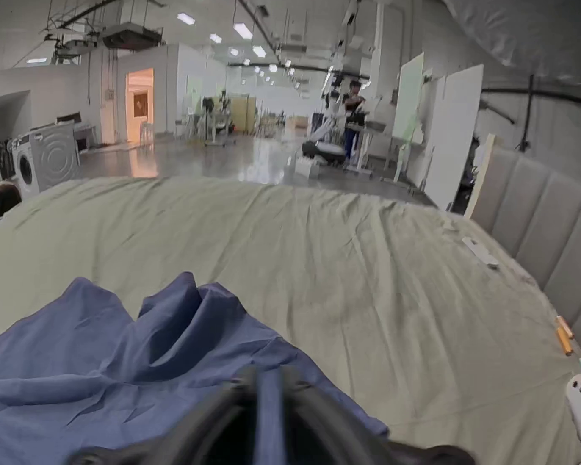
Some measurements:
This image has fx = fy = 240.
The spot at (421,77) sits 2.9 m from the camera.
The spot at (386,325) and the spot at (187,71) sit about 7.9 m from each other.
The camera is separated from the spot at (421,183) by 3.2 m.
The depth of the spot at (430,145) is 2.9 m.
The spot at (373,225) appears at a camera distance of 0.6 m.
The spot at (386,325) and the spot at (181,327) differ in depth, and the closer of them is the spot at (181,327).
The scene depth at the spot at (187,71) is 5.7 m.
